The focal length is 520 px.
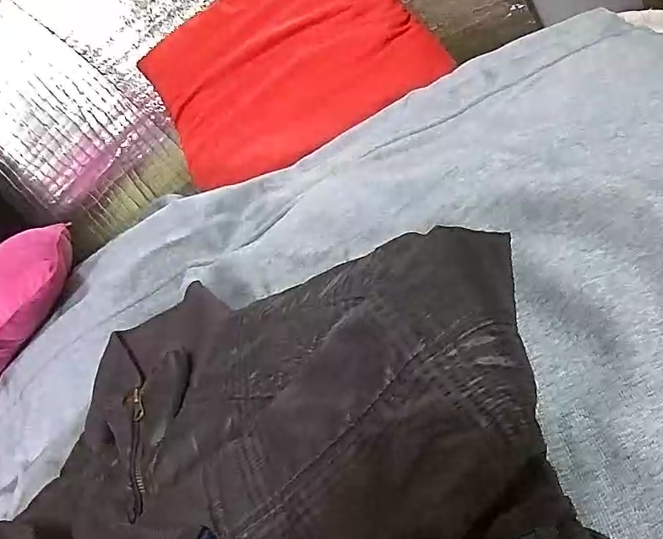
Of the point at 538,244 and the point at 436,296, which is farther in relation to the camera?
the point at 538,244

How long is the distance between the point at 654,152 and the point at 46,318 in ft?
2.042

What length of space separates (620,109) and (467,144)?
0.115 metres

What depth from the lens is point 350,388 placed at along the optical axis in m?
0.203

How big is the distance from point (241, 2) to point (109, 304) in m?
0.481

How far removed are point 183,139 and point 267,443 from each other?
618mm

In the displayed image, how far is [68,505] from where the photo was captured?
333 mm

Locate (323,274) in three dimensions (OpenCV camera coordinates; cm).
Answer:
(-0.5, 0.3, 31.6)

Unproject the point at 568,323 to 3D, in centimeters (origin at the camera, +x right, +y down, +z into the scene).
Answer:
(10.0, 2.0, 20.3)

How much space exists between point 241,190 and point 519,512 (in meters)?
0.470

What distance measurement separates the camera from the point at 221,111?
0.701 meters

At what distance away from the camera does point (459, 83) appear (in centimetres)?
47.6

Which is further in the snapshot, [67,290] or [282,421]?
[67,290]

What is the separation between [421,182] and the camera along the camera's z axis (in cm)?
35.1

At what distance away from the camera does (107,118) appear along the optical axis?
2.815 ft

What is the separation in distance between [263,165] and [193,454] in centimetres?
43.9

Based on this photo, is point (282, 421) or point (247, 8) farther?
point (247, 8)

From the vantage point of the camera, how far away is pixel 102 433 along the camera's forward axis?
0.361 meters

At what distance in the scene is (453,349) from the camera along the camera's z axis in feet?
0.580

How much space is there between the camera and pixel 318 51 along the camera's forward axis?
639mm

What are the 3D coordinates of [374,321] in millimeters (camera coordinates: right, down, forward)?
(18, 21, 213)

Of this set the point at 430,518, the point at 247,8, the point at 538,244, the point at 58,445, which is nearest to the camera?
the point at 430,518

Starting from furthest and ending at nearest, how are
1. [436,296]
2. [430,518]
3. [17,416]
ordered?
[17,416] → [436,296] → [430,518]
